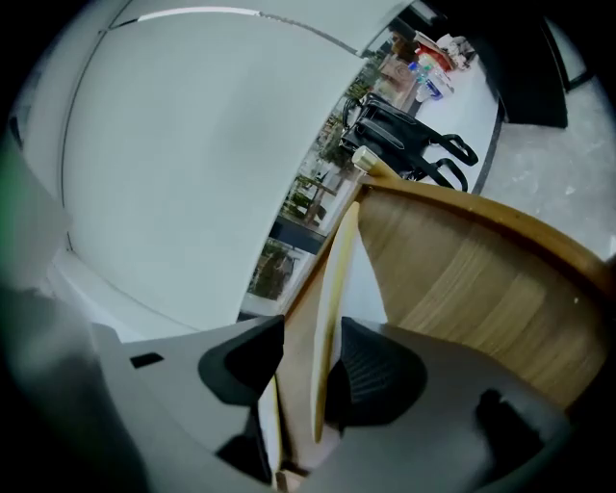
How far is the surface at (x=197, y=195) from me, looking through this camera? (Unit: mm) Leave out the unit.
470
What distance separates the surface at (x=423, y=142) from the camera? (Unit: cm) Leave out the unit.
37.6
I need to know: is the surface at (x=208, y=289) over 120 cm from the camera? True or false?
false
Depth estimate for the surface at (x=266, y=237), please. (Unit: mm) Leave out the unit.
597
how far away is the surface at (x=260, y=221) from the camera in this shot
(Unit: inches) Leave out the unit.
22.1
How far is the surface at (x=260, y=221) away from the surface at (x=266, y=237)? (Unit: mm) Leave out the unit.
71
